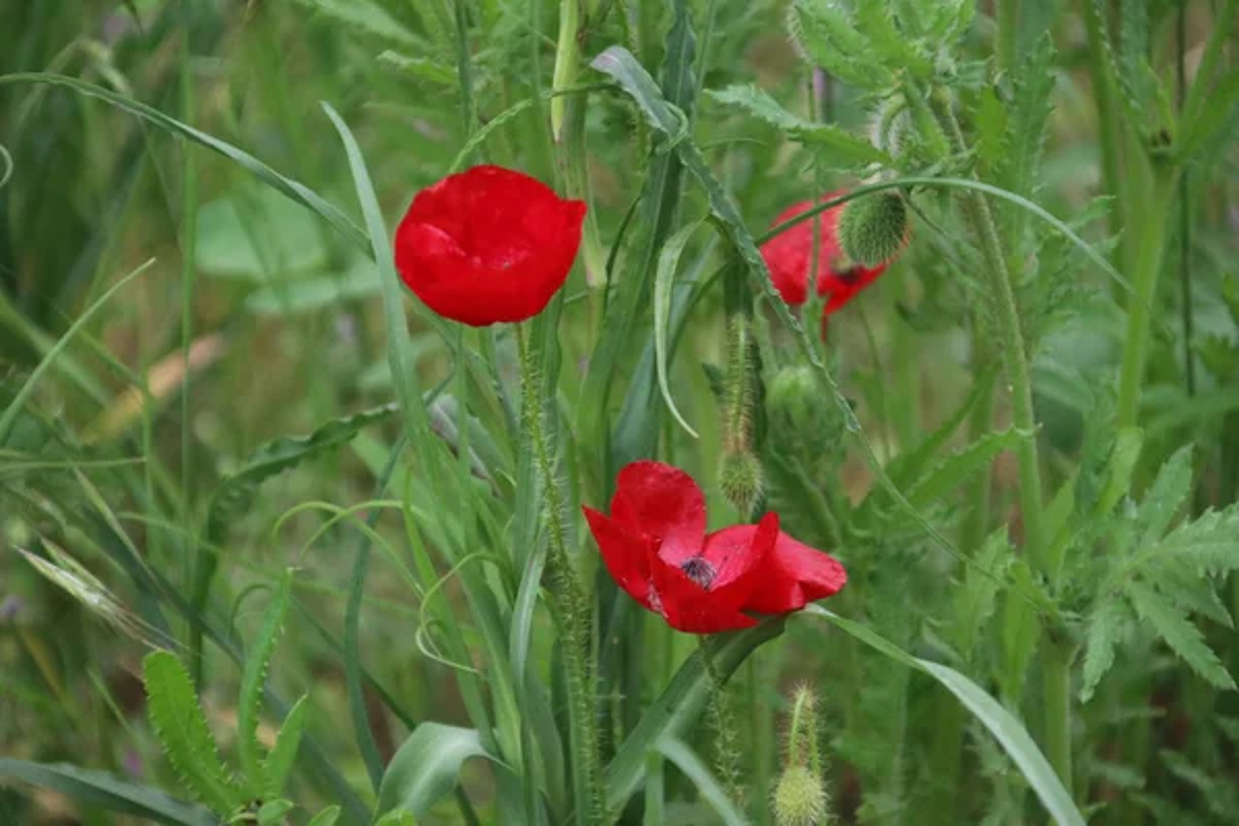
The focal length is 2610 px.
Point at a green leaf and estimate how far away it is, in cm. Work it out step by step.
Position in the image: (259, 682)
Edge pixels: (250, 783), (286, 570)
Apparent span = sqrt((286 - 250)^2 + (783 - 570)^2) = 216 px
True span: about 6.1 cm
Depth = focal length * true span / apparent span = 2610 * 6.1 / 216 = 73.7 cm
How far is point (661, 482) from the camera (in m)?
0.770
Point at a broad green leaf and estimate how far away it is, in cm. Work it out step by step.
Position in the image: (248, 486)
Edge pixels: (191, 649), (385, 405)
Apparent span = sqrt((385 - 191)^2 + (649 - 405)^2) = 312 px
True span: about 9.9 cm
Depth = focal length * true span / apparent span = 2610 * 9.9 / 312 = 82.8 cm
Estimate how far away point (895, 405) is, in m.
0.958
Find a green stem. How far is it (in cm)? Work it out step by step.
Position in the image: (1008, 347)
Edge pixels: (946, 100), (1041, 566)
Apparent span = sqrt((1041 - 946)^2 + (566 - 100)^2) = 476 px
True span: about 14.4 cm
Depth = focal length * true span / apparent span = 2610 * 14.4 / 476 = 79.0 cm
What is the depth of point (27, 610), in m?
1.053
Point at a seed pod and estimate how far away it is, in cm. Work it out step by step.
Position in the image: (874, 228)
Edge pixels: (849, 257), (901, 197)
Apparent span = sqrt((901 - 849)^2 + (257 - 197)^2) = 79 px
True span: about 2.4 cm
Depth = focal length * true span / apparent span = 2610 * 2.4 / 79 = 79.3 cm
